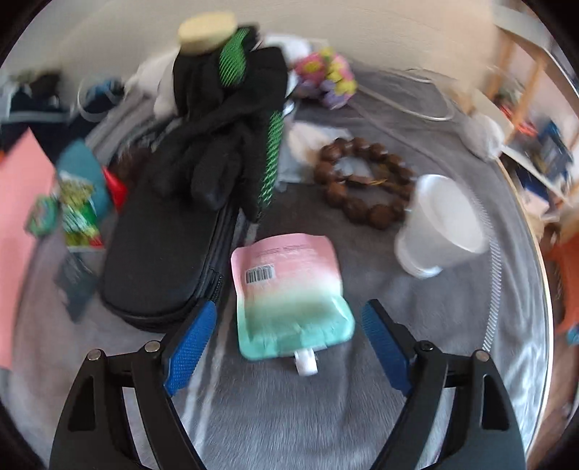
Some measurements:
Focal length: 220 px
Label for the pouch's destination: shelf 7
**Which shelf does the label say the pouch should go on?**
The label says the pouch should go on shelf 7.

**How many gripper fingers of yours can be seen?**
Two

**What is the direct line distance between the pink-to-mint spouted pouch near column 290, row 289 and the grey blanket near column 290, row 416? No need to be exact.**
0.08 metres

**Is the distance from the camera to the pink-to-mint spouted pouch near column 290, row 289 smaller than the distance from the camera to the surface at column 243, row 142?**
Yes

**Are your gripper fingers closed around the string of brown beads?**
No, your fingers are not around the brown beads.

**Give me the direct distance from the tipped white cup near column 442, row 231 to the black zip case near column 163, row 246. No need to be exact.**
0.17 metres

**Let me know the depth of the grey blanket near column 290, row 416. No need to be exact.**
0.10 metres

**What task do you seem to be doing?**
Picking up an item from a cluttered surface

